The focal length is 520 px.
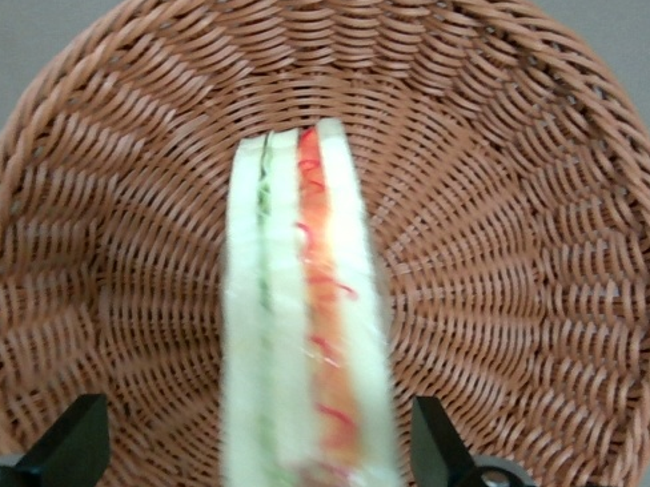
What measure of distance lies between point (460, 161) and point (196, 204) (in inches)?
4.94

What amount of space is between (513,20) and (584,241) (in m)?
0.103

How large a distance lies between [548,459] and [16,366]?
9.37 inches

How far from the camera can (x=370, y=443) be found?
140mm

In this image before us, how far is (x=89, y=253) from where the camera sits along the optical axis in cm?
23.9

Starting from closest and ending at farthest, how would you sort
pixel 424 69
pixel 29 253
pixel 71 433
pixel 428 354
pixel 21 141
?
pixel 71 433
pixel 21 141
pixel 29 253
pixel 424 69
pixel 428 354

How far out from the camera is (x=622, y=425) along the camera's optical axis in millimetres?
223

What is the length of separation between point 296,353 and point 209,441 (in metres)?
0.128

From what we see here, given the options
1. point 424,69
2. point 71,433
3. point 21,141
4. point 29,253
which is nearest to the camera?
point 71,433

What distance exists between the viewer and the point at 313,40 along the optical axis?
0.223m

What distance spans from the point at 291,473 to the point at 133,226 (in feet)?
0.493

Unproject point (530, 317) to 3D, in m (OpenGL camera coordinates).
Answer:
(0.101, -0.036, -0.259)

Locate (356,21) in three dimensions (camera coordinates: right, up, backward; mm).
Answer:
(13, 92, -213)

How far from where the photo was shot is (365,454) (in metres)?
0.138

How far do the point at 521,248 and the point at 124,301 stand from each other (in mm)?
192

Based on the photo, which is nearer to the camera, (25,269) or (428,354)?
(25,269)

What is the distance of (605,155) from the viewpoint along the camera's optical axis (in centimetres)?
21.2

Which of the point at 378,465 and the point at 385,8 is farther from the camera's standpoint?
the point at 385,8

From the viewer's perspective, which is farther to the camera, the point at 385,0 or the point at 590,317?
the point at 590,317

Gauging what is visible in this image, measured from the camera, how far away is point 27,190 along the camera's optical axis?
7.91 inches

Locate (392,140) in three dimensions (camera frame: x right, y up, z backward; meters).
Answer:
(0.031, 0.048, -0.241)

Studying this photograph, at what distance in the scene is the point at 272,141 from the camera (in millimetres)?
211

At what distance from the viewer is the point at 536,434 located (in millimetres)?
248
